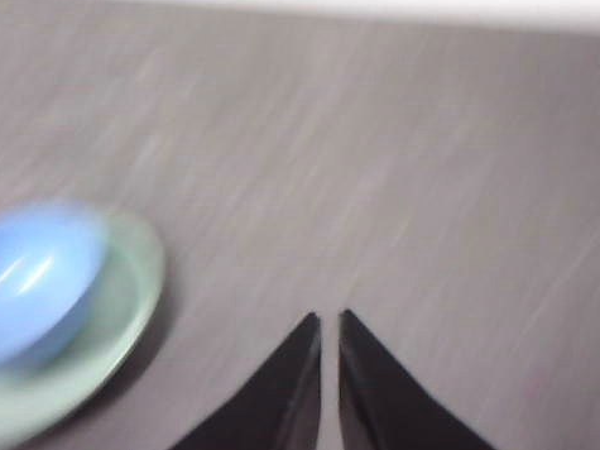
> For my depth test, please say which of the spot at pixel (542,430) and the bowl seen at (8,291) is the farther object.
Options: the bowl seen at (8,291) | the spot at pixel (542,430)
the bowl seen at (8,291)
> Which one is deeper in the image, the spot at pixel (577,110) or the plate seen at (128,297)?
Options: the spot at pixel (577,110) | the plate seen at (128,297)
the spot at pixel (577,110)
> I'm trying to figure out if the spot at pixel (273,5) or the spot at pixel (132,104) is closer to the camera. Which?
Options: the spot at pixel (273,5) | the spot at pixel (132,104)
the spot at pixel (132,104)
